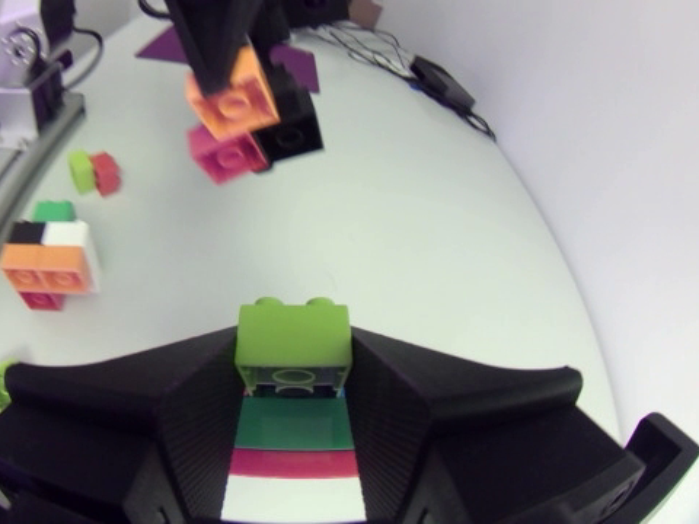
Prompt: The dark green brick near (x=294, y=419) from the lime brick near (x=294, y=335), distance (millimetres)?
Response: 38 millimetres

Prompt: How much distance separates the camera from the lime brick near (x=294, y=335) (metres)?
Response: 0.090 metres

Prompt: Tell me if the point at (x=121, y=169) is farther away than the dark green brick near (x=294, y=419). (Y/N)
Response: Y

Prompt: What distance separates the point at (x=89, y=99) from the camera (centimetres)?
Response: 30.5 centimetres

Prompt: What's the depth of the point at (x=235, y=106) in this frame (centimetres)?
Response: 11.6 centimetres

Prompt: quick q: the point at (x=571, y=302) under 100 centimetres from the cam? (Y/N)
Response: Y

